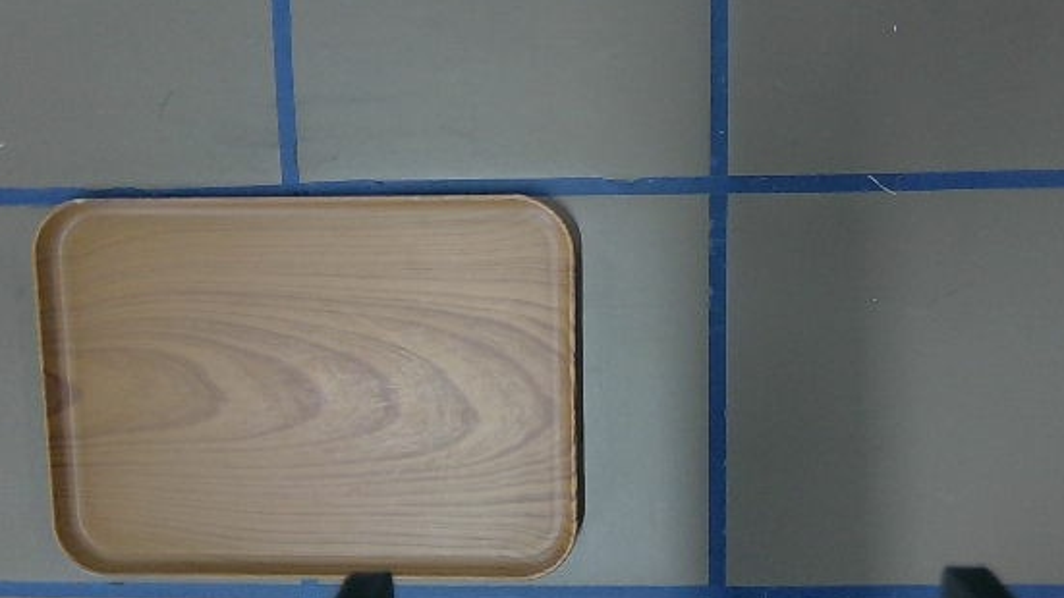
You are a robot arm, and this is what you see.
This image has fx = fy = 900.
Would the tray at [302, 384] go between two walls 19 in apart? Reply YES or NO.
YES
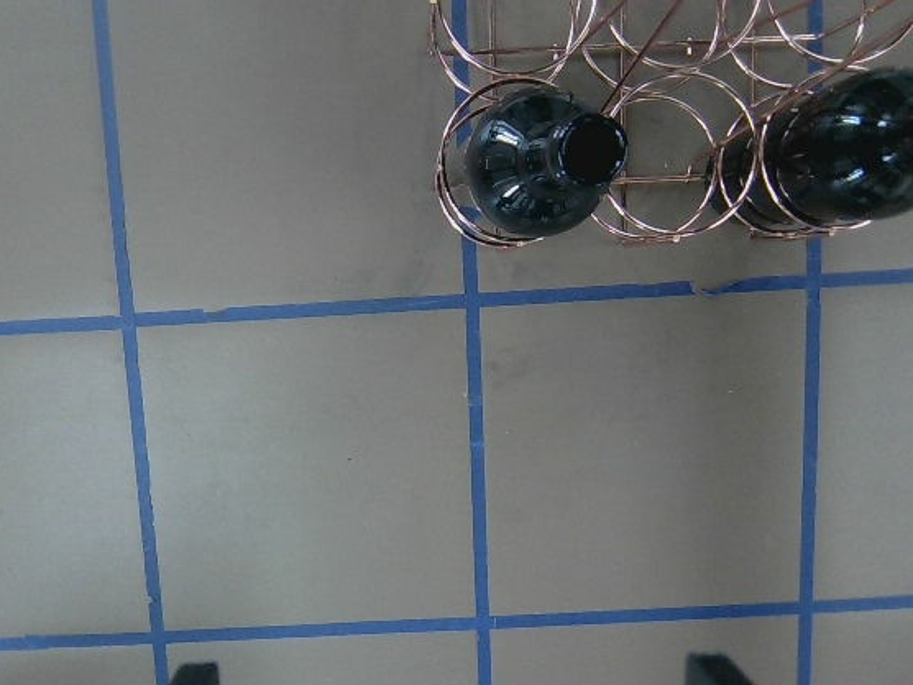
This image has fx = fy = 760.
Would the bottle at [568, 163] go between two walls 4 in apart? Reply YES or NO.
YES
